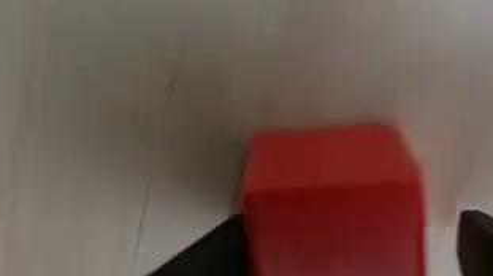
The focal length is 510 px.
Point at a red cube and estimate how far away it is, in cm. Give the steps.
Pixel: (330, 253)
Edges: (248, 238), (425, 226)
Span in pixels = sqrt((425 - 248)^2 + (238 - 226)^2) = 177 px
Real span: about 2.9 cm
Depth = focal length * real span / span in pixels = 510 * 2.9 / 177 = 8.4 cm
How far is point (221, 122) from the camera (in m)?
0.111
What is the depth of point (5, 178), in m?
0.115
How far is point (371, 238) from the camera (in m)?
0.084
